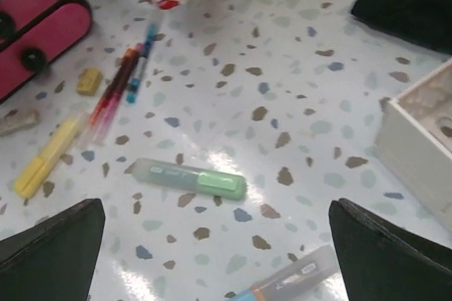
1. Is the Euclidean distance from the gripper fingertips to the green marker at (190,179) greater than 60 cm?
no
2. Going by the photo, to move the green marker at (190,179) to where the blue-capped marker at (276,288) is, would you go right or left?
right
3. In the image, to move the blue-capped marker at (276,288) to the green marker at (190,179), is the direction down or up?
up
